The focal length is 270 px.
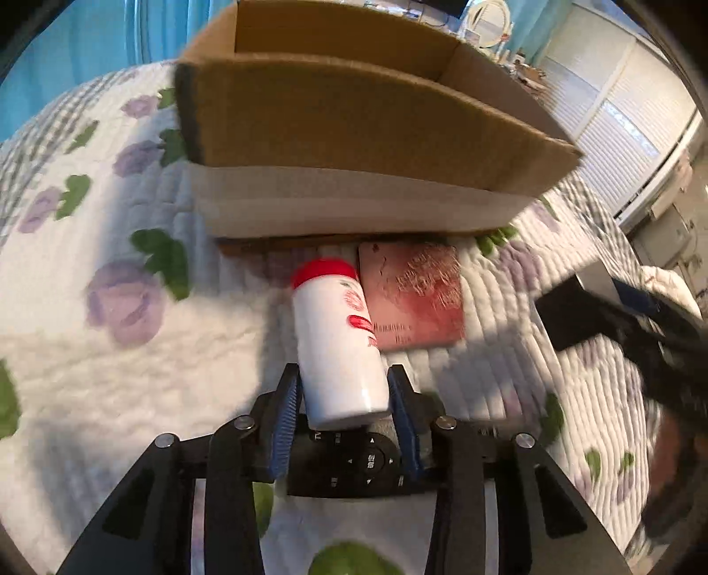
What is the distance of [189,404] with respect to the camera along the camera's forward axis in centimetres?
10.2

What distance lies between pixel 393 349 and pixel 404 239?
0.069 metres

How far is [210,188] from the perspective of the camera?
8.8 cm

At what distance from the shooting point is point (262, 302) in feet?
0.467

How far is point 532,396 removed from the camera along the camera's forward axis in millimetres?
160

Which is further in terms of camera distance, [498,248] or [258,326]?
[498,248]

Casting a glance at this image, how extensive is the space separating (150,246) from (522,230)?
276mm

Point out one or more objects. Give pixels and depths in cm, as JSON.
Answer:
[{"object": "open cardboard box", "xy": [354, 124], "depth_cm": 7.4}, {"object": "red rose-patterned tin", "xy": [416, 296], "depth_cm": 16.4}, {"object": "black remote control", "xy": [358, 464], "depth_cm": 10.6}, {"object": "red cap", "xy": [325, 271], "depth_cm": 12.1}]

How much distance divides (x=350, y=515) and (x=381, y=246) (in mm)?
158

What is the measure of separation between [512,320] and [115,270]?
0.253 meters

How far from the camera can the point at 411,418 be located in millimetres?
80

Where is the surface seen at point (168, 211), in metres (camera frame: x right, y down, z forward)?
(-0.105, -0.055, 0.132)

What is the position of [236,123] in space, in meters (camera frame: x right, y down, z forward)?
(-0.032, -0.054, 0.065)

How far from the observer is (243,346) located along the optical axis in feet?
0.422

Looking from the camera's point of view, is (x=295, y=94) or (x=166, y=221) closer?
(x=295, y=94)

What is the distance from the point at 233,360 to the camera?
0.403 ft

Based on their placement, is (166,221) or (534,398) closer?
(166,221)

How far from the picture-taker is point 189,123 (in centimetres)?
6.0
